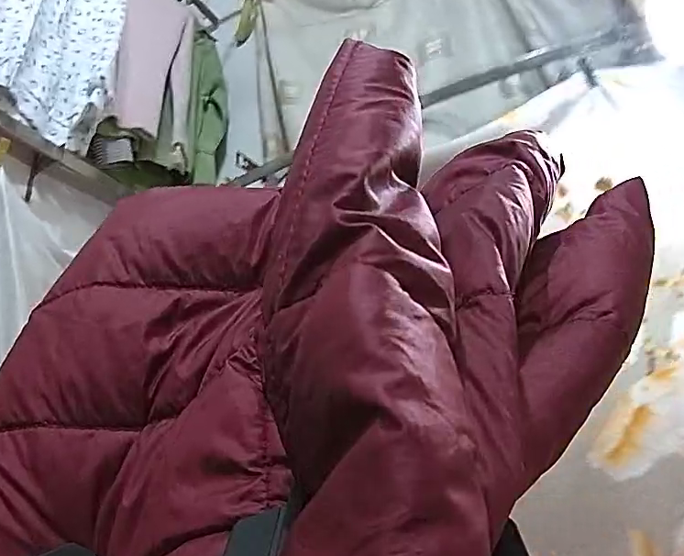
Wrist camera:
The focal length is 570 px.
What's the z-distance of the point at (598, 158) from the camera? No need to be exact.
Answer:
86 centimeters
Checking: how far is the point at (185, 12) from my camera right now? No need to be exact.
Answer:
152 centimeters
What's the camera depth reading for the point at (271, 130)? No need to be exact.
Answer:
133 centimeters
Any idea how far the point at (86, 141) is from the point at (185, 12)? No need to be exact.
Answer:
67 centimeters
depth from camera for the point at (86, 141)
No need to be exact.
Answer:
108 centimeters
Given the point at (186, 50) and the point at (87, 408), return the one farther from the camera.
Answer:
the point at (186, 50)
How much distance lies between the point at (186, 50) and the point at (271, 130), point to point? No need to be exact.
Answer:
41 centimeters
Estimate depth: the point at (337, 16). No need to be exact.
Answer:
136 centimeters
